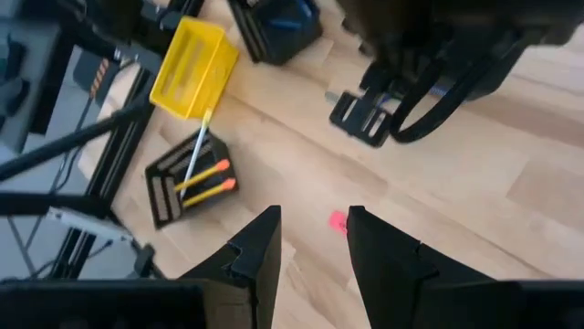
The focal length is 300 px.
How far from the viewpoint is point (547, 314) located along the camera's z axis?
0.120 ft

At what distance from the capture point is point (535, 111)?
293mm

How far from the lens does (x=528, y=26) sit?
5.73 inches

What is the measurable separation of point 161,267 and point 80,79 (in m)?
2.757

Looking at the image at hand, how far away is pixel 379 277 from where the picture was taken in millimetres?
79

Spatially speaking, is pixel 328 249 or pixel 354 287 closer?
pixel 354 287

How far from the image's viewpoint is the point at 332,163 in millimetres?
393

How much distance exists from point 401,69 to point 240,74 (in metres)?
0.315

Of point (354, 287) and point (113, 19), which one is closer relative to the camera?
point (354, 287)

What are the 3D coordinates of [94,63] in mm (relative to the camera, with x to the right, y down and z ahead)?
(-1642, -867, 2483)

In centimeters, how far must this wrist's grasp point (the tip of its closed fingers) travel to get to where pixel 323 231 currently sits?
28.7

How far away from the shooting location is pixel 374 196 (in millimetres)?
360

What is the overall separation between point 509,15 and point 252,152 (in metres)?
0.363

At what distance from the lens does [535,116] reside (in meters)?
0.293

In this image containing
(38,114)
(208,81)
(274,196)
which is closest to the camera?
(274,196)

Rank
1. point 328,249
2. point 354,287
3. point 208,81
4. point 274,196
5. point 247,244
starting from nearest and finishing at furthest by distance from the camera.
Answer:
point 247,244 → point 354,287 → point 328,249 → point 274,196 → point 208,81

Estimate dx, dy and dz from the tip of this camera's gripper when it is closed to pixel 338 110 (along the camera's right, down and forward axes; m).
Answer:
(0.034, -0.070, 0.163)

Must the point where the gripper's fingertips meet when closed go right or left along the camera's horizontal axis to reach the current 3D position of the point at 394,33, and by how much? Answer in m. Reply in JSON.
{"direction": "right", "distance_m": 0.061}

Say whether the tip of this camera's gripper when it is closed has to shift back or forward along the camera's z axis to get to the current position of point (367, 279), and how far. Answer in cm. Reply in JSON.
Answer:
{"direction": "back", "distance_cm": 2.2}

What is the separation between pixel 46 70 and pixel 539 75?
3.289ft

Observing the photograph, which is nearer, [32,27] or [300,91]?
[300,91]

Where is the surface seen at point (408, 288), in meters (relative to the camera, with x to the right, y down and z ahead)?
(0.026, 0.027, 0.064)

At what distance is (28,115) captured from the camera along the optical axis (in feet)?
2.490

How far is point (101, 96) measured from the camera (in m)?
2.336

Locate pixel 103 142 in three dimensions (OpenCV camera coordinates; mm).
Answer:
(-419, -55, 667)

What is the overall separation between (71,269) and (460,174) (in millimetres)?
776
